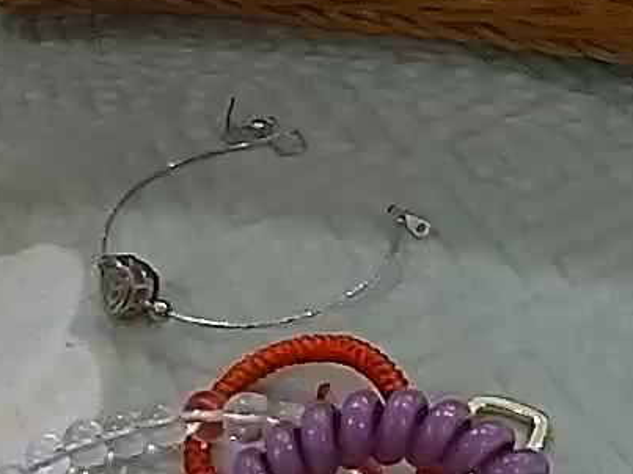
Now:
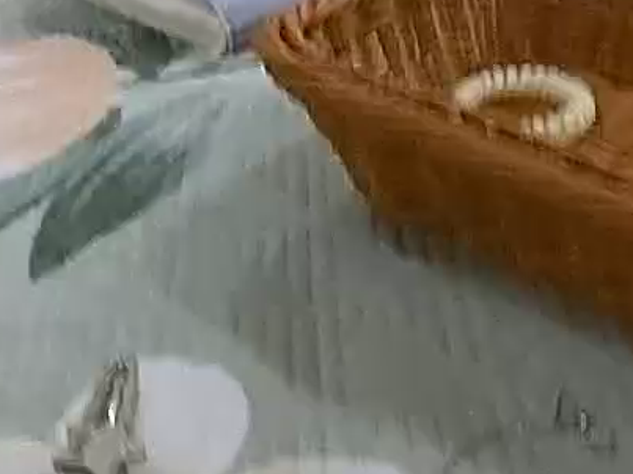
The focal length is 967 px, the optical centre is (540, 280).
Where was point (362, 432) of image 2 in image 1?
[12, 224]
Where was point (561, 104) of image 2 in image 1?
out of view
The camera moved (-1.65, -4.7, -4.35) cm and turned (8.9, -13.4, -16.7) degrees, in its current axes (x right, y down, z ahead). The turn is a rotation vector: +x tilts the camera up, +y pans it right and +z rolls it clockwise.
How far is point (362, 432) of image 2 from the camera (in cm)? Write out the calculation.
In image 1: (12, 224)
Lens distortion: too large to triangulate
Depth ≈ 24.7 cm
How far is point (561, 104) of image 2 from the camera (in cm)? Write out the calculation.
In image 1: out of view, so can't triangulate
Depth ≈ 35.6 cm
